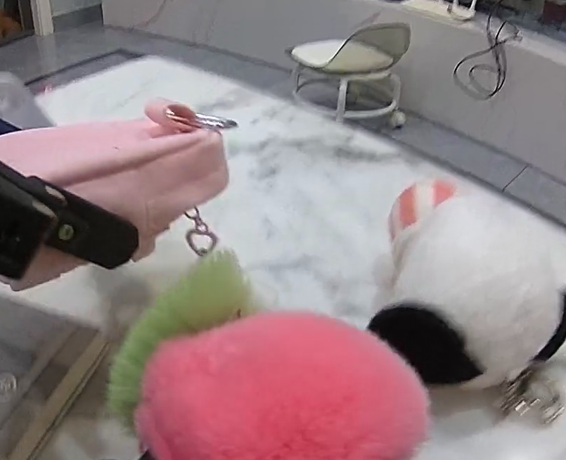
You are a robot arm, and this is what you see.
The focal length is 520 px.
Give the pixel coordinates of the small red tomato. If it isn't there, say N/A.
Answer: N/A
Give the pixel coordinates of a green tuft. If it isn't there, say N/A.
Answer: (182, 331)
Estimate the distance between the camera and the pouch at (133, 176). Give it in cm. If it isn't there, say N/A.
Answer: 18.8
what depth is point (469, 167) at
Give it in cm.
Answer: 126.1
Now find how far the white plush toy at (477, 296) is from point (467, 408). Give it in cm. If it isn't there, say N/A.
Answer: 6.2
